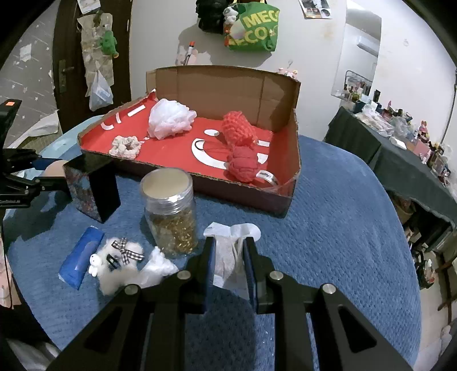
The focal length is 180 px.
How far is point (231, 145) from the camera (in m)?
0.294
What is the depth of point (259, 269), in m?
0.084
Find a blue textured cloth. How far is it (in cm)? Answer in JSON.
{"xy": [340, 233], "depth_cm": 19.2}
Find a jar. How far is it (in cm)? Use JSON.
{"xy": [167, 189], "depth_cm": 11.5}
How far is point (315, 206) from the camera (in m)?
0.225
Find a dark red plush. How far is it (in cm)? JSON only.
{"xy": [243, 164], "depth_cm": 22.4}
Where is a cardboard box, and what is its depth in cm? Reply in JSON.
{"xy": [211, 90], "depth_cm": 35.2}
